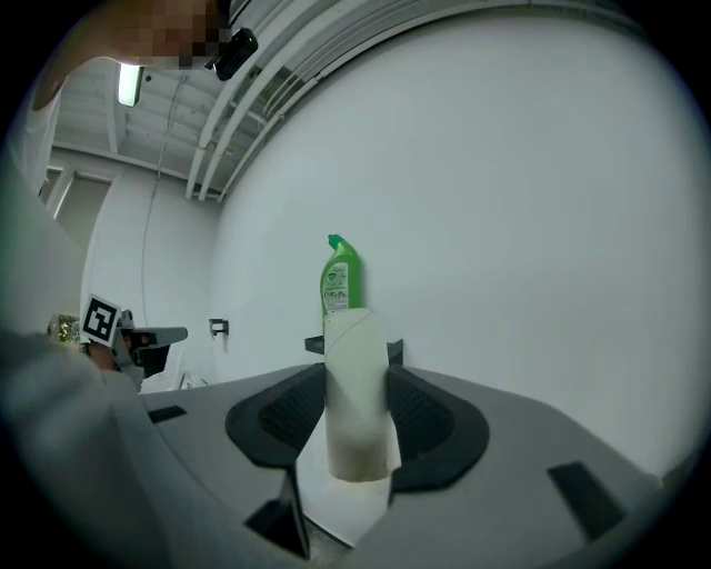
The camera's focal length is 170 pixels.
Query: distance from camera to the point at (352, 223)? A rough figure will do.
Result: The depth is 15 inches.
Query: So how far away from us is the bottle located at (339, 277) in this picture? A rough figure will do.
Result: 13 inches or so.
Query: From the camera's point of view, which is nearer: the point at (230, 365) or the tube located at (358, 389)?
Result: Closer: the tube located at (358, 389)
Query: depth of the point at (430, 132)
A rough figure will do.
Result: Roughly 11 inches from the viewpoint.
